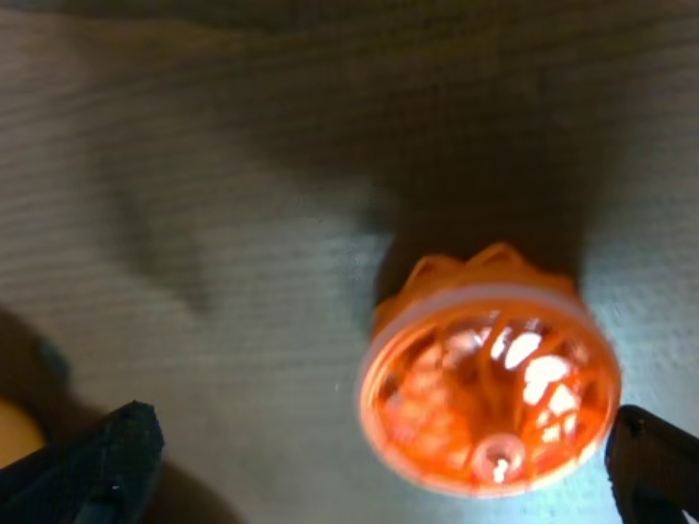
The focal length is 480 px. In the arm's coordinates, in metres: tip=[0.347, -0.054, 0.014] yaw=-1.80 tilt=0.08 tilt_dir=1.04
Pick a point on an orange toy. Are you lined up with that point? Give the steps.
Orange toy: at (491, 386)
Going straight down, the gripper lands at: (372, 430)
Gap right in the image ≈ 0.022 m
Gap up in the image ≈ 0.013 m
Image right, in the arm's axes = (cos(yaw), sin(yaw)) = (cos(-1.80), sin(-1.80)) = (-0.227, -0.974)
Image up, in the arm's axes = (-sin(yaw), cos(yaw)) = (0.974, -0.227)
Move = gap right × image right + gap up × image up = 0.022 × (-0.227, -0.974) + 0.013 × (0.974, -0.227) = (0.008, -0.024) m
New position = tip + move = (0.347, -0.054) + (0.008, -0.024) = (0.355, -0.078) m
Length of the move = √(0.008² + (-0.024)²) = 0.025 m
Lined up (within 0.02 m)? 0.025 ≥ 0.02, so no
